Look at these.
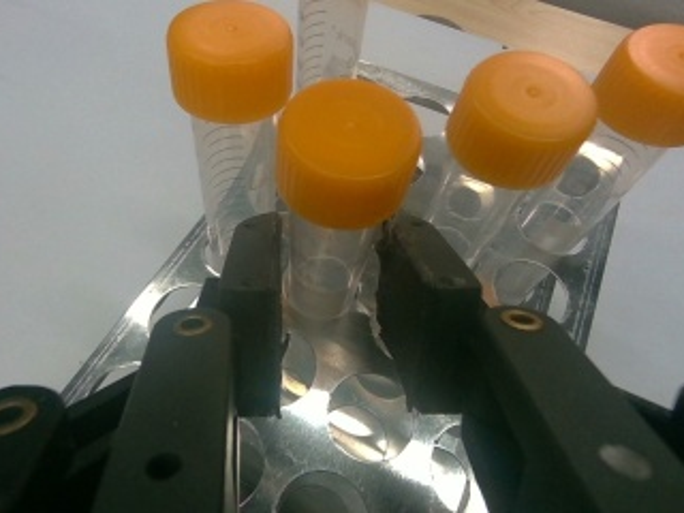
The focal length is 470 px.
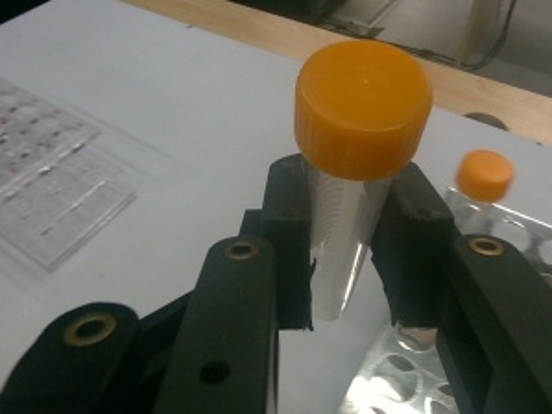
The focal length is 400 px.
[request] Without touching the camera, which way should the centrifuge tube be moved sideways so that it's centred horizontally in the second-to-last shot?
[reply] right
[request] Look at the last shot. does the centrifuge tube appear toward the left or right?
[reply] right
